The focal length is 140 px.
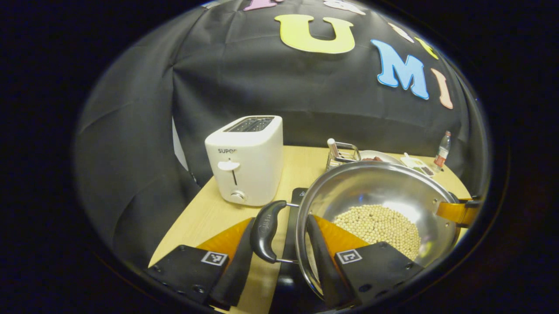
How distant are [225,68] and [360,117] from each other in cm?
54.4

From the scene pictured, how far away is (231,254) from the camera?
6.8cm

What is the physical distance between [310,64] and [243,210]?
0.533m

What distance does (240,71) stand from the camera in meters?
0.394

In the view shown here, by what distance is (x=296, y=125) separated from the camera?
49.1 centimetres

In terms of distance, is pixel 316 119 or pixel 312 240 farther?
pixel 316 119

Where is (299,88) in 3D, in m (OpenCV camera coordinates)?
(0.069, -0.275, 0.421)

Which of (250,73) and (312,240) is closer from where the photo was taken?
(312,240)

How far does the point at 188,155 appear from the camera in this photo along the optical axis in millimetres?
583

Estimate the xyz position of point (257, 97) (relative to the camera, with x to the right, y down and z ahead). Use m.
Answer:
(-0.080, -0.249, 0.444)

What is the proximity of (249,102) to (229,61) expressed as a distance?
212mm

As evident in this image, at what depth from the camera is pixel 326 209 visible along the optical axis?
0.183 meters

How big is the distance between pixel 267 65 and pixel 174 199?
77.1 centimetres

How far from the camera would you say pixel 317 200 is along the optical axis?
172 mm

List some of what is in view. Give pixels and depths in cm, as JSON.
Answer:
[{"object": "tabletop", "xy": [205, 218], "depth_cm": 22.5}, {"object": "black handle", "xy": [264, 229], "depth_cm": 10.7}]

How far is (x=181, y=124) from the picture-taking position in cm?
49.7

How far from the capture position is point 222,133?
224 mm

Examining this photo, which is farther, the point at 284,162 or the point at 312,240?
the point at 284,162
